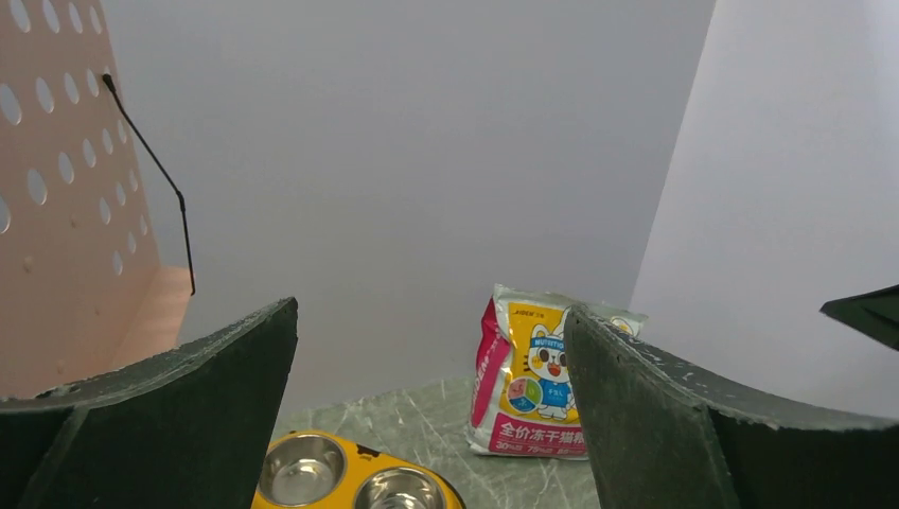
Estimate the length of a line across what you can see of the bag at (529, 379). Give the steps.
Physical size: about 28.2 cm
Edges: (525, 455), (534, 293)
Size in the image = sqrt((534 - 525)^2 + (455 - 293)^2) = 162 px
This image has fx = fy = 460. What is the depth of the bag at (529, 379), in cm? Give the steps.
Distance = focal length * physical size / size in the image = 460 * 28.2 / 162 = 80.1 cm
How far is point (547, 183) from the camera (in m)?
0.93
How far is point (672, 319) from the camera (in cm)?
105.5
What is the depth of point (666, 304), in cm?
106.9
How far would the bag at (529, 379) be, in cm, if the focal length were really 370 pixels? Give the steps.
Distance = focal length * physical size / size in the image = 370 * 28.2 / 162 = 64.4 cm
